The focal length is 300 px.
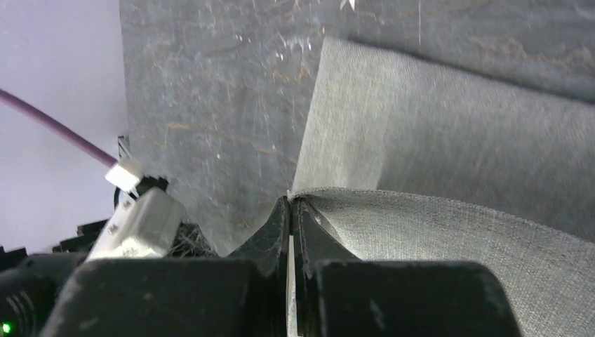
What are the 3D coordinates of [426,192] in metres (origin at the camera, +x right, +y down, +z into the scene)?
(0.072, 0.013, 0.165)

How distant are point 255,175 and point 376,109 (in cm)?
15.4

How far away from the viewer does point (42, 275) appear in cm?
21.6

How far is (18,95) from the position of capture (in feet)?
1.810

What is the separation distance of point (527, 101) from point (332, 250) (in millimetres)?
112

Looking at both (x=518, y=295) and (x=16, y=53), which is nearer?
(x=518, y=295)

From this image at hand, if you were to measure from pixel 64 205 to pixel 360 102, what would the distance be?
2.547ft

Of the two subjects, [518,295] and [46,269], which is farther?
[46,269]

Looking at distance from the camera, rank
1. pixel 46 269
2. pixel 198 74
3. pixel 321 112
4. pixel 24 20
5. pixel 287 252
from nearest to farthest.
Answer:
1. pixel 287 252
2. pixel 321 112
3. pixel 46 269
4. pixel 198 74
5. pixel 24 20

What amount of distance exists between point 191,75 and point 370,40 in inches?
9.94

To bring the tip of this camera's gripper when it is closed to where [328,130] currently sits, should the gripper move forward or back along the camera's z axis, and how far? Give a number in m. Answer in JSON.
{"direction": "forward", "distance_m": 0.053}

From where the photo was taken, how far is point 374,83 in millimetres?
175

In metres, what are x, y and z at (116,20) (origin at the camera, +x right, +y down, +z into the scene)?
(-0.350, -0.289, 0.584)

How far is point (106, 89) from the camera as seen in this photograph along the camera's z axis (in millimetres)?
636

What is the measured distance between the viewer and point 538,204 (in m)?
0.132

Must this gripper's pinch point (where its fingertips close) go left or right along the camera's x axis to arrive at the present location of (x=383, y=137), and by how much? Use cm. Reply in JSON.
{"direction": "right", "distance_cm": 5.3}

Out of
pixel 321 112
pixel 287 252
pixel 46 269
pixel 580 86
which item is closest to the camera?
pixel 287 252

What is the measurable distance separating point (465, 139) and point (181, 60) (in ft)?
1.124

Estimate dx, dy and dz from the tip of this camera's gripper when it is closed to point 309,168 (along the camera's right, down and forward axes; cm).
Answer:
(1.2, -1.7, 7.1)

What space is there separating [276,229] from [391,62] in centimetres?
12.0

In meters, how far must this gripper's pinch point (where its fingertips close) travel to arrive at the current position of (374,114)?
0.075

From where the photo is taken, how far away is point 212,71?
32.2cm

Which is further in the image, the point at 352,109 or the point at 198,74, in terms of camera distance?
the point at 198,74

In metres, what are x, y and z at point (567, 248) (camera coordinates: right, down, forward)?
(0.101, 0.030, 0.112)

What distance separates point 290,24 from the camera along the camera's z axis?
224mm

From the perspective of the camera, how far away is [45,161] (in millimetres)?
629

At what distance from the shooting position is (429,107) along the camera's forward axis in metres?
0.158
